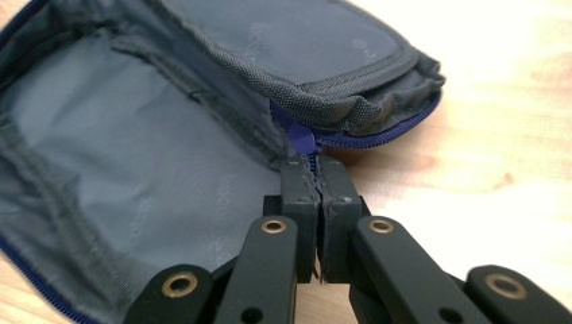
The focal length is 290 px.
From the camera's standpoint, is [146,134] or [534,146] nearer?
[534,146]

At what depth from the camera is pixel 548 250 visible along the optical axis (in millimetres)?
116

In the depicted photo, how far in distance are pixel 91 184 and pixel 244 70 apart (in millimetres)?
122

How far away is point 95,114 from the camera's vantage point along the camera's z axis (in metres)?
0.185

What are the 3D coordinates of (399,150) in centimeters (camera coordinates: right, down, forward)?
(5.6, -0.5, 14.3)

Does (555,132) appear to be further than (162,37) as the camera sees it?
No

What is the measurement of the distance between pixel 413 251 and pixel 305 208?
0.095 feet

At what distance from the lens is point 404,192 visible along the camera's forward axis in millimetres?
135

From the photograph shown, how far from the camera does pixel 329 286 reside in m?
0.124

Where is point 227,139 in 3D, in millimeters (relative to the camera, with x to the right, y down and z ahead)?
(-33, -12, 166)

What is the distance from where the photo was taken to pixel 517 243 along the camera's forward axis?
11.9 centimetres

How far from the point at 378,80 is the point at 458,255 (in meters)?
0.079

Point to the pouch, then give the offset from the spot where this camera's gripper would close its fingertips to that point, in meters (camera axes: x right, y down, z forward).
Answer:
[135, 155], offset (-0.096, -0.010, 0.057)

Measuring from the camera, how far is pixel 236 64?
10.9 cm

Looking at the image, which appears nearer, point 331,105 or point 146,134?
point 331,105

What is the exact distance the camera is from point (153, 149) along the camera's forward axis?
0.170m

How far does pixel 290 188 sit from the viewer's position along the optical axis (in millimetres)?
87

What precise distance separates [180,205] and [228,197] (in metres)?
0.025
